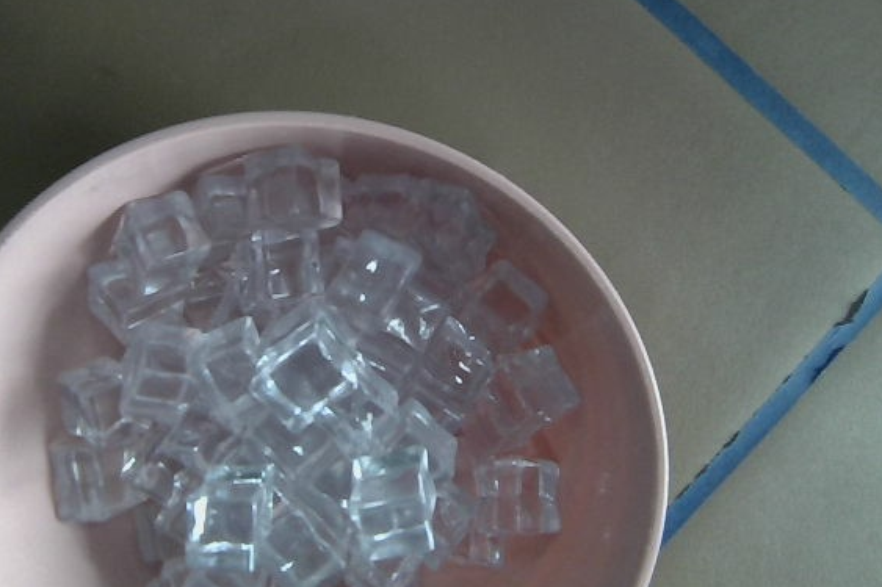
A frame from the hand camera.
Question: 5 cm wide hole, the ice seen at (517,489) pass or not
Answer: yes

